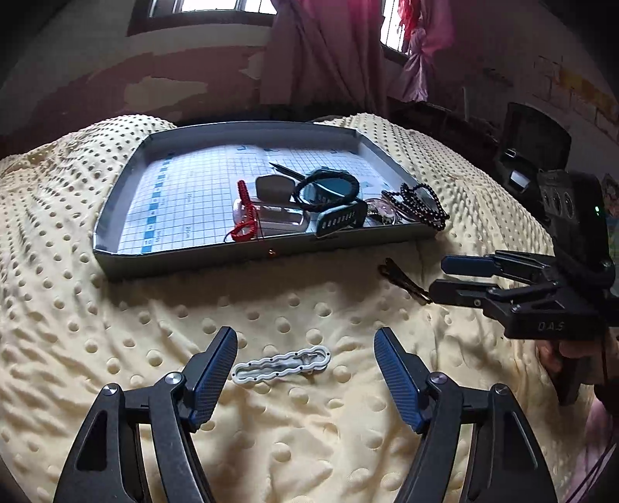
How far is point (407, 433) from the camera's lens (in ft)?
0.32

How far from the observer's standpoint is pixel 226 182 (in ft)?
0.79

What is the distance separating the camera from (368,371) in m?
0.13

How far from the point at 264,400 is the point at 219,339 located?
0.05 m

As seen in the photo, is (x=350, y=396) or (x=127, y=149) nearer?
(x=350, y=396)

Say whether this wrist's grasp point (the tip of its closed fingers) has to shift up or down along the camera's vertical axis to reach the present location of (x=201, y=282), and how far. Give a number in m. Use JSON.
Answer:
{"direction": "up", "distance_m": 0.026}

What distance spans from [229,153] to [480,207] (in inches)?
15.98

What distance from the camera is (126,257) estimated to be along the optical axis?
12.8cm

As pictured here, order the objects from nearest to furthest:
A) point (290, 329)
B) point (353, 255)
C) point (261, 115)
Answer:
1. point (290, 329)
2. point (353, 255)
3. point (261, 115)

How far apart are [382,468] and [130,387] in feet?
0.45

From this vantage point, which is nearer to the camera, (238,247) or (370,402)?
(370,402)

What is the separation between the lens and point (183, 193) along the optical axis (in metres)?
0.22

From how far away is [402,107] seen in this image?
1019mm

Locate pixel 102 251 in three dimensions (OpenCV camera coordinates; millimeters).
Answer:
(-145, -13, 123)

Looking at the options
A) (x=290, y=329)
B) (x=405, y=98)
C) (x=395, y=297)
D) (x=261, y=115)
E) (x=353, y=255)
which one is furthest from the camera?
(x=405, y=98)

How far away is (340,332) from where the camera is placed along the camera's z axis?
0.15 meters

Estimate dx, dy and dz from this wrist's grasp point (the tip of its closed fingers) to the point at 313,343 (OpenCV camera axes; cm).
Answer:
(0.5, 1.1, 1.3)

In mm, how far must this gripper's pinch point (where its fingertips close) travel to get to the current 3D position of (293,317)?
26

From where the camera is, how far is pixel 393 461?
8.5 centimetres

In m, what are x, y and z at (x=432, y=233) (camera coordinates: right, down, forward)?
(0.144, -0.042, 0.242)

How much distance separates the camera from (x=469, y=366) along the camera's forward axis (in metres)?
0.13

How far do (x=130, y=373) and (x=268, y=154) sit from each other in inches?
12.25

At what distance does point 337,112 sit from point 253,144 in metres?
0.93

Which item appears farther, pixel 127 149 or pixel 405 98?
pixel 405 98

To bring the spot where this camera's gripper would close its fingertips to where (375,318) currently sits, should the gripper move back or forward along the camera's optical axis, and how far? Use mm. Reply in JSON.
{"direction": "forward", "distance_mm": 32}

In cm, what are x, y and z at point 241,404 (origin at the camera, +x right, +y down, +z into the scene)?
(-3.4, 7.1, 10.9)

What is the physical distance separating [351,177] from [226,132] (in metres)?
0.23
